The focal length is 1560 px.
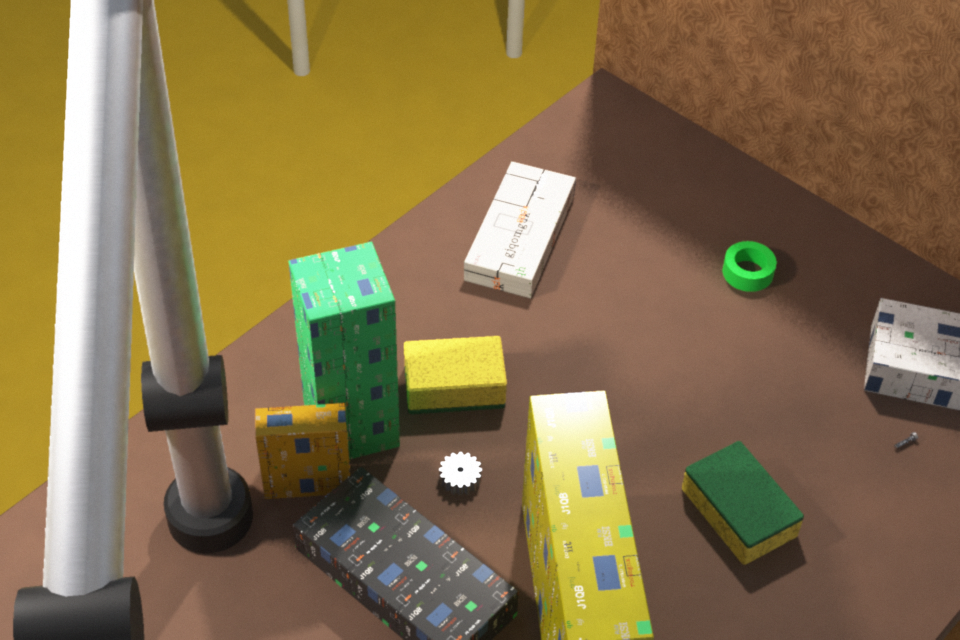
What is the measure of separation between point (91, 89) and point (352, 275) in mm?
388

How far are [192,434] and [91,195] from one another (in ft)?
1.195

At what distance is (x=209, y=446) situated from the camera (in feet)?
4.086

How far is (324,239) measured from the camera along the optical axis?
2.495 meters

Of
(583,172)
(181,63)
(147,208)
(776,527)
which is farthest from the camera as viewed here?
(181,63)

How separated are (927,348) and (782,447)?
16.7 cm

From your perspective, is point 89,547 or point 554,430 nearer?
point 89,547

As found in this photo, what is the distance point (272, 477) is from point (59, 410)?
49.0cm

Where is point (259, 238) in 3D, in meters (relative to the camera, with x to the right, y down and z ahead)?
(-0.352, -0.130, 2.493)

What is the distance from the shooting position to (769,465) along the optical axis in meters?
1.403

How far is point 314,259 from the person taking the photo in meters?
1.280

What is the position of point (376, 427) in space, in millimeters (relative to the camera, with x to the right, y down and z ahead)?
(-91, 95, 1374)

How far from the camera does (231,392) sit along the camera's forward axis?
1.444 m

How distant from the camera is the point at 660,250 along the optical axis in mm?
1571

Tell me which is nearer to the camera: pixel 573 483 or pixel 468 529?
pixel 573 483

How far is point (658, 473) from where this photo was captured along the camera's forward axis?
1.395 metres

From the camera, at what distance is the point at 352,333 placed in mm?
1267
